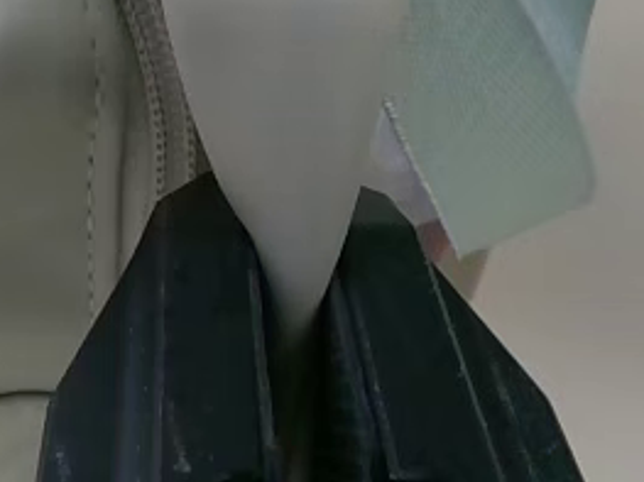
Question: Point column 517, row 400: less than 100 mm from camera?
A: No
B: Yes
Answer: B

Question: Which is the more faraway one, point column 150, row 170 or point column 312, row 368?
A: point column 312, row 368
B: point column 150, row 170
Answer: B

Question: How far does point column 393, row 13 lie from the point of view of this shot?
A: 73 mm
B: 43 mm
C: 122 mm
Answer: A

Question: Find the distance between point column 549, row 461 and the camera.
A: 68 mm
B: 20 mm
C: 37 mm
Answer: A

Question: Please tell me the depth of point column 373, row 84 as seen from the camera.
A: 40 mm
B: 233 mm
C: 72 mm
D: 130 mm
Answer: C

